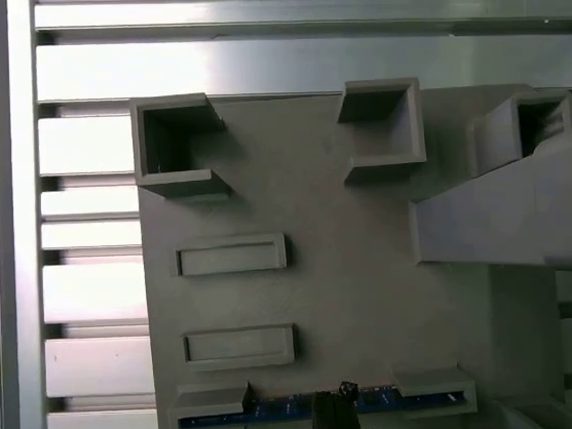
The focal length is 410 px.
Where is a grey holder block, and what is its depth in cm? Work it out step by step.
Pixel: (381, 110)
Edges: (376, 81), (386, 178)
Apparent size = √((386 - 376)² + (178 - 81)²) = 98 px
Actual size ≈ 4.5 cm
Depth = focal length × actual size / apparent size = 410 × 4.5 / 98 = 18.8 cm
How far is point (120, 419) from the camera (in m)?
0.216
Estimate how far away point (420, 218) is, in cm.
20.2
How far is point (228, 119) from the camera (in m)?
0.212
